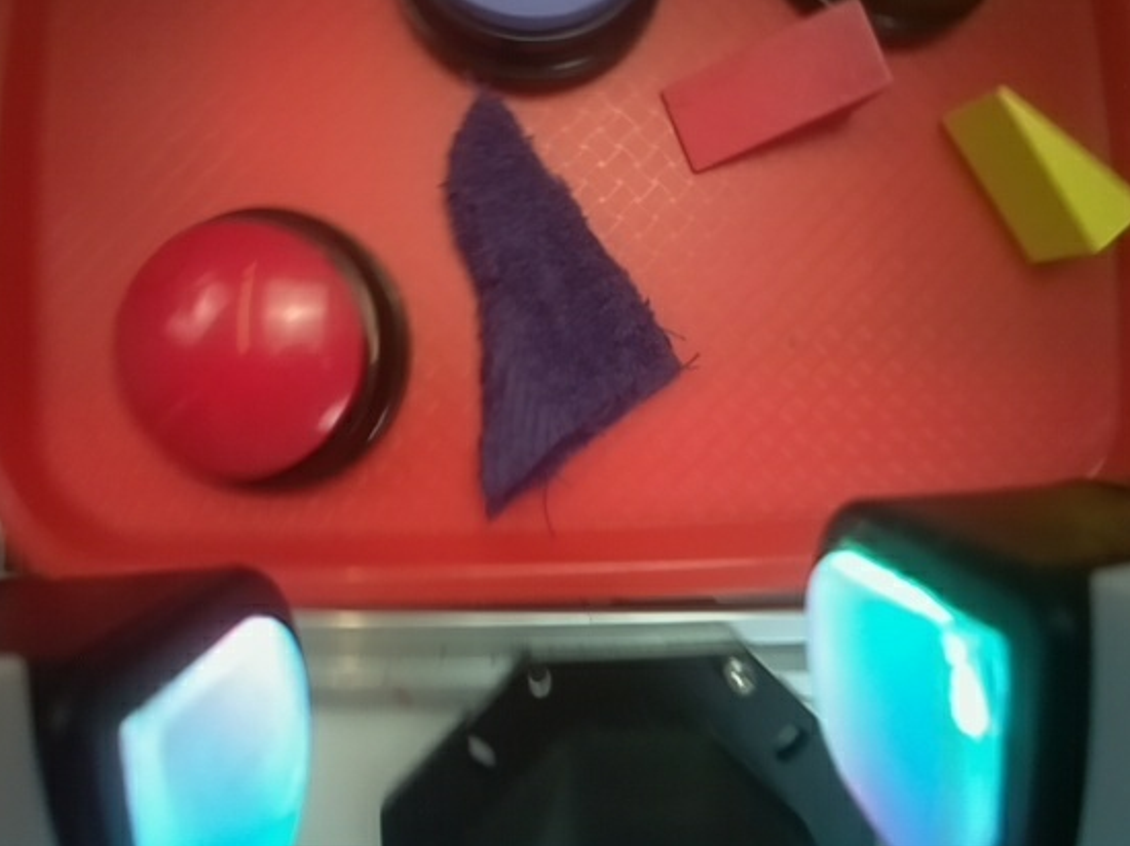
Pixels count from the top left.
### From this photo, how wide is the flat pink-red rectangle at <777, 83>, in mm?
30 mm

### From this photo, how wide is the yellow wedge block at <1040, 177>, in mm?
33 mm

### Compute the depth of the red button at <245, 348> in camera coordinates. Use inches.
7.1 in

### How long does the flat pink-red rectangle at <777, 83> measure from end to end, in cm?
6.7 cm

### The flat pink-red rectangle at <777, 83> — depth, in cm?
21.1 cm

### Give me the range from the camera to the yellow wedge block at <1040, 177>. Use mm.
206 mm

